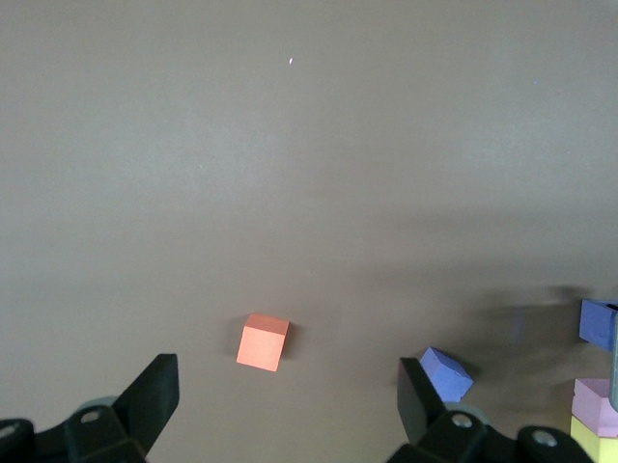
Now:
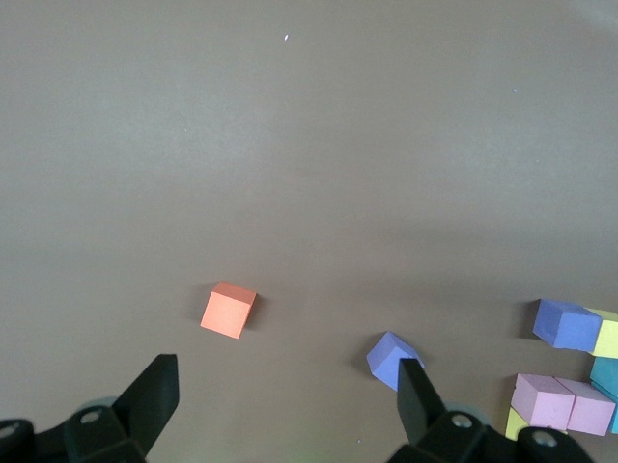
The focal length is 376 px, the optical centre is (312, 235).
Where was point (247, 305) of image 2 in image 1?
[281, 335]
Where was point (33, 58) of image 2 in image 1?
[47, 115]
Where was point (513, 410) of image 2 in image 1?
[575, 419]
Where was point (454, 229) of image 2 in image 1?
[487, 233]
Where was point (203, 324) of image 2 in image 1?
[239, 360]
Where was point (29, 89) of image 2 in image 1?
[46, 145]
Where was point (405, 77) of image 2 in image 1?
[417, 84]
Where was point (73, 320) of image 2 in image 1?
[110, 367]
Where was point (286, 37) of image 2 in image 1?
[290, 60]
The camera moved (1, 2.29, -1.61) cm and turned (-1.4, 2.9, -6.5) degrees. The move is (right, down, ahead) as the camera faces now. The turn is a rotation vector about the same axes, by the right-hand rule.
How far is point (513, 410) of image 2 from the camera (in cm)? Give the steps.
Match in image 1: (575, 419)
Lens distortion: small
Without the rotation = (575, 419) rotated by (1.4, -2.9, 6.5) degrees = (524, 428)
Shift in y = 428 - 410 = 18 px
Pixels from centre = 428 - 235 = 193 px
Depth = (focal length * move down - pixels from centre * move ahead) / shift = (376 * 2.29 - 193 * (-1.61)) / 18 = (861.04 - (-310.73)) / 18 = 1171.77 / 18 = 65.1 cm
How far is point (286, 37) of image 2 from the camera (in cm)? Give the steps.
Match in image 1: (290, 60)
Lens distortion: small
Without the rotation = (290, 60) rotated by (1.4, -2.9, 6.5) degrees = (291, 46)
Shift in y = 46 - 37 = 9 px, too small to triangulate
Depth by eye ~ 55.5 cm
